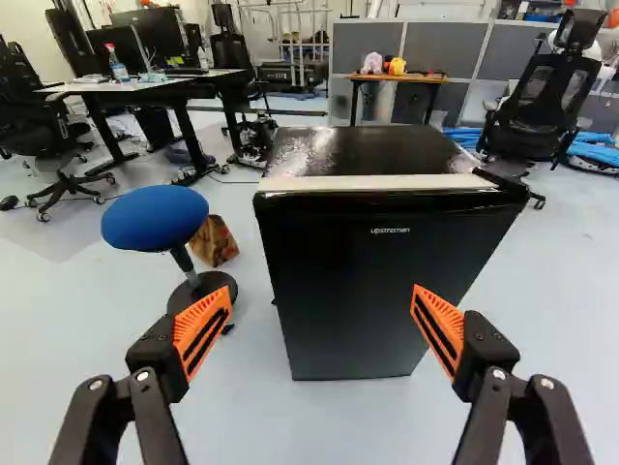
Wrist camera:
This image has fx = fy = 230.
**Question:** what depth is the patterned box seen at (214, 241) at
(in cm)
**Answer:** It's roughly 121.7 cm from the lens.

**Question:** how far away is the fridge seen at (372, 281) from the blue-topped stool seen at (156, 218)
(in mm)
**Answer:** Around 647 mm.

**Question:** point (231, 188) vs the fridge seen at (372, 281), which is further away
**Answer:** I'd go with point (231, 188).

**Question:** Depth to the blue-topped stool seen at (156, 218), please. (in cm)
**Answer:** It's 68.1 cm away.

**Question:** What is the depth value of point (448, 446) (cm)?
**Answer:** Maybe 73.2 cm.

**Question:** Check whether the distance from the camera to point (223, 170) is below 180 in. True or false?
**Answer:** True.

